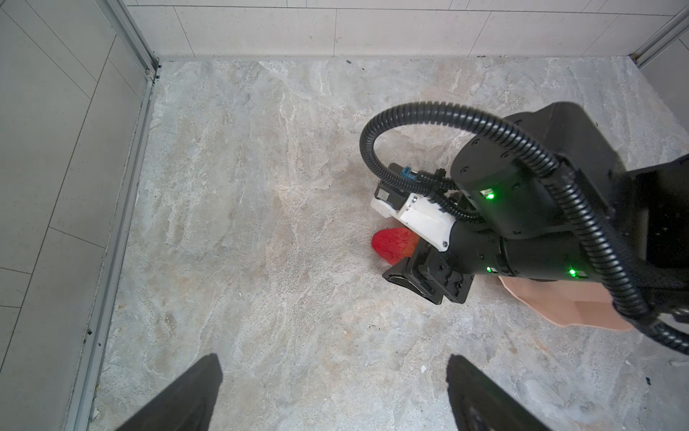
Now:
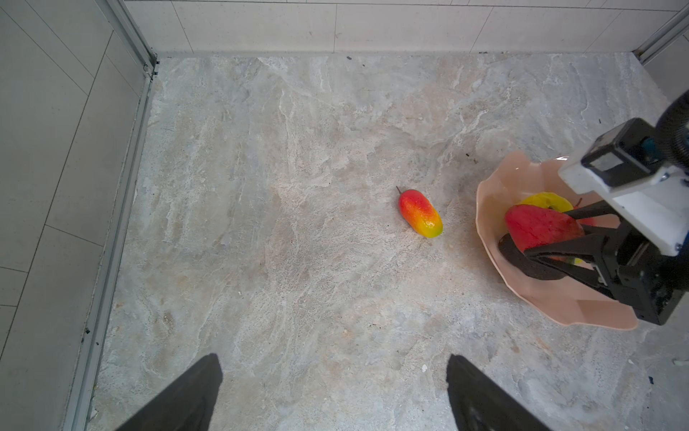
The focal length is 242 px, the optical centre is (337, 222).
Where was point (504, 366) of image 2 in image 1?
[502, 367]
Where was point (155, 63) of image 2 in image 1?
[157, 66]
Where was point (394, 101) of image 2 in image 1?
[394, 104]
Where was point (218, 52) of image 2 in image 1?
[219, 56]
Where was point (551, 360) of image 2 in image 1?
[548, 360]
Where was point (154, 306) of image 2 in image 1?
[155, 308]
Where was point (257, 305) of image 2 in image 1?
[258, 306]
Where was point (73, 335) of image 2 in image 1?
[75, 336]
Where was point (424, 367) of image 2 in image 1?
[423, 368]
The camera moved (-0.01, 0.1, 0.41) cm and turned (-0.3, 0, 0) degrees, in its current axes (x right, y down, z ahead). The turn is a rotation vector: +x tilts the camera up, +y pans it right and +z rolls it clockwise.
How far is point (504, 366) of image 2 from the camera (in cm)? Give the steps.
Same point in image 1: (502, 367)
Lens distortion: small, but non-square pixels can throw off triangulation
Estimated depth: about 32.9 cm
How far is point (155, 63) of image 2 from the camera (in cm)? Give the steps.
Same point in image 1: (157, 66)
Lens distortion: small, but non-square pixels can throw off triangulation
Estimated depth: about 47.6 cm
